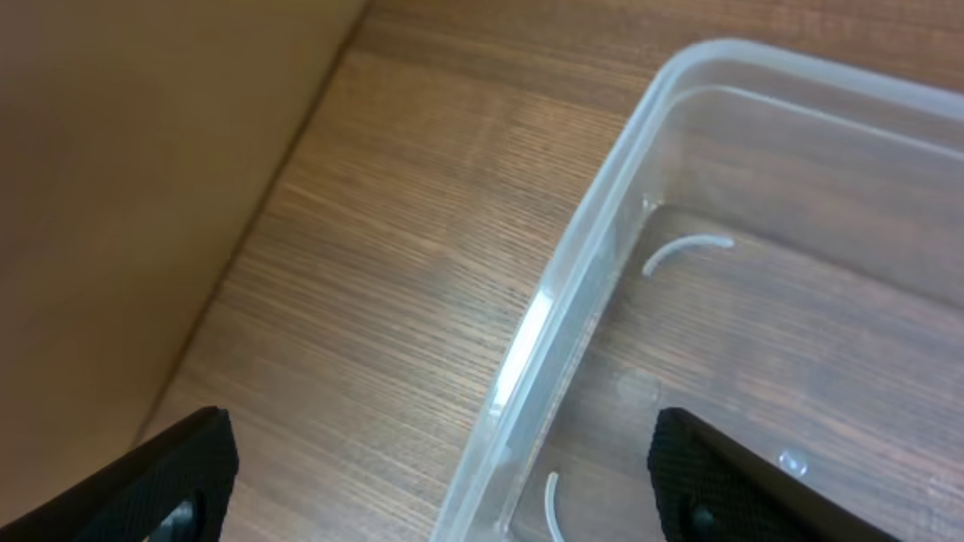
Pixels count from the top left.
Prompt: How far the fingers are from the container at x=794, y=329 (inches)? Number only.
Response: 7.2

